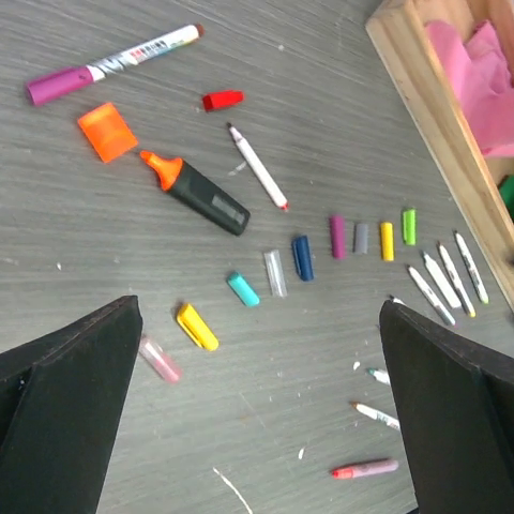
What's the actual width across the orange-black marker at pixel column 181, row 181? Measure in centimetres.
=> 2.5 cm
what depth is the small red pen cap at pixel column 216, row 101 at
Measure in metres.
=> 0.321 m
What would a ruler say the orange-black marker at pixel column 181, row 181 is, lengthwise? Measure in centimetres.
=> 9.8 cm
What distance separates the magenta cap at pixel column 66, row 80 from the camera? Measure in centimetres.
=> 25.8 cm
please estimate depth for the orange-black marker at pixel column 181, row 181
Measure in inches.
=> 11.8 in
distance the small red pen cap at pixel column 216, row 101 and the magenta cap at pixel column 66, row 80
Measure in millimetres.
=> 107 mm
